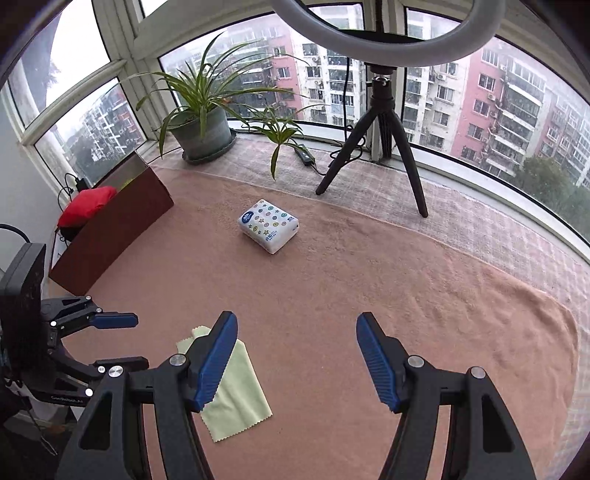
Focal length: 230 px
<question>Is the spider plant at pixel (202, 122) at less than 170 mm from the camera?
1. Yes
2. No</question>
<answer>2</answer>
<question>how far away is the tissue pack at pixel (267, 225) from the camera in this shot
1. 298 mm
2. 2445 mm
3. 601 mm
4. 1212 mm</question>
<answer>1</answer>
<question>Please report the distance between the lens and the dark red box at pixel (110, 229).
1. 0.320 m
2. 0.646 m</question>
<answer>1</answer>
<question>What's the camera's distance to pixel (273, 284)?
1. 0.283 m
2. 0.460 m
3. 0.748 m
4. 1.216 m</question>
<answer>1</answer>
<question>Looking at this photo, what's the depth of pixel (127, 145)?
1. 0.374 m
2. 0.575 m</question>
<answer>2</answer>
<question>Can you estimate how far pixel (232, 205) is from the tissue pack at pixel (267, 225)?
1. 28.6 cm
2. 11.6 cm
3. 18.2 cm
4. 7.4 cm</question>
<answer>2</answer>
